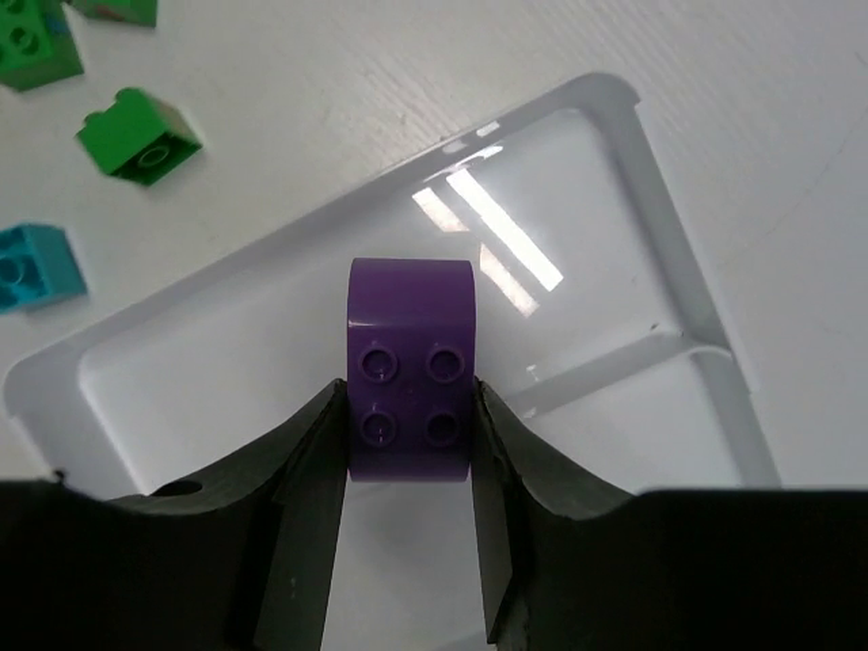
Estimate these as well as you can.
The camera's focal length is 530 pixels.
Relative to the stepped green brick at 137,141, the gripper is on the right.
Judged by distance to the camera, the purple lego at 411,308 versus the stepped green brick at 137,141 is closer.
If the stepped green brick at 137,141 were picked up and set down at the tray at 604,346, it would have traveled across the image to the right.
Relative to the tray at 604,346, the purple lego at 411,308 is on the left in the image.
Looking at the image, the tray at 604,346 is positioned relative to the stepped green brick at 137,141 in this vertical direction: down.
